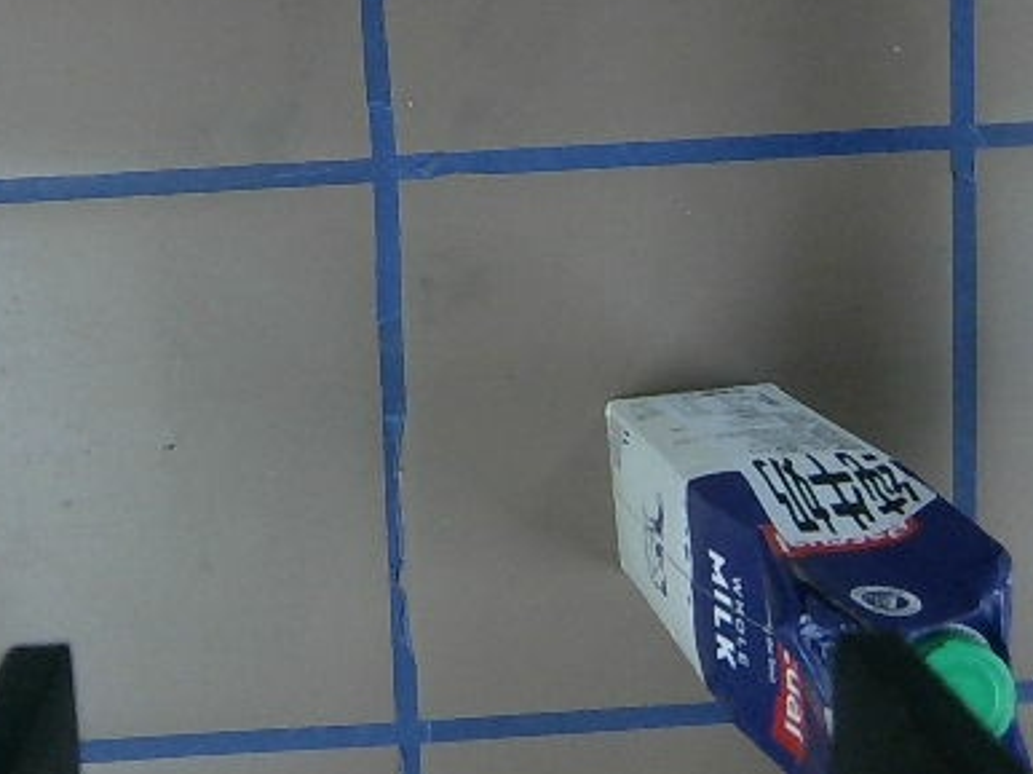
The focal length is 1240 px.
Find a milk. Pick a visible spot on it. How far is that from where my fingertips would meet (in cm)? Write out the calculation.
Where the fingertips would meet: at (444, 662), depth: about 16.0 cm
Milk: at (817, 577), depth: about 35.0 cm
Forward = object depth - fingertip depth = 35.0 - 16.0 = 19.0 cm
Right of the fingertips: about 11.9 cm
Down from the fingertips: about 4.4 cm
Distance = sqrt(forward^2 + right^2 + down^2) = sqrt(19.0^2 + 11.9^2 + 4.4^2) = 22.8 cm
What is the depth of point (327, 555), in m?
0.519
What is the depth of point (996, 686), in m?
0.327
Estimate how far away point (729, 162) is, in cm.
50.6
